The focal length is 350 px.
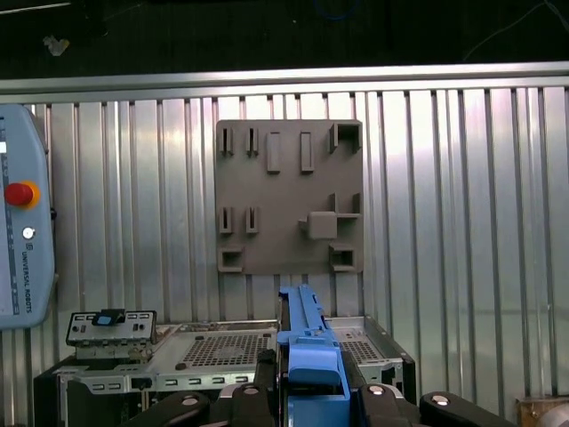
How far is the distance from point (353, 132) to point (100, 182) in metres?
0.365

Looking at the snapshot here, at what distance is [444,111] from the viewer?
0.511 meters

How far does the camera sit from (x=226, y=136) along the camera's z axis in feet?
1.583

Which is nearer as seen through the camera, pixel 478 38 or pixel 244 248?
pixel 244 248

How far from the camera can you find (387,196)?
0.508m

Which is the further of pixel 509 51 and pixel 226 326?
pixel 509 51

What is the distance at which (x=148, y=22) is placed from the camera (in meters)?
1.317

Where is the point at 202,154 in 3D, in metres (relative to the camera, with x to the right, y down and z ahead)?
(-0.118, -0.091, 0.502)

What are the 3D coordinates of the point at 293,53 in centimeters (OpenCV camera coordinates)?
(3.4, -62.1, 132.4)

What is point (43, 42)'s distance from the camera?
130.6cm

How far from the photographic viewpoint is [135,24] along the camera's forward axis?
1.315 meters

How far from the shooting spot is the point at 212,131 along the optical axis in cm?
50.2

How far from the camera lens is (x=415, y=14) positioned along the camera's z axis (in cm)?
134.2

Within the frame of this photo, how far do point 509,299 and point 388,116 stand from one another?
0.322 meters

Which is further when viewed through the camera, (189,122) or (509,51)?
(509,51)

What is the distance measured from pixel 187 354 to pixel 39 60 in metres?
1.443

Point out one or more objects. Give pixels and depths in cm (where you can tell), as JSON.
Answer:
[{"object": "case", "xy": [223, 355], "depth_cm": 36.9}, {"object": "control tablet", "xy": [23, 259], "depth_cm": 45.2}, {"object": "holder plate", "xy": [288, 197], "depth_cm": 49.2}, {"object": "disk", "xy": [306, 329]}]

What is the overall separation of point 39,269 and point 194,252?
0.644ft
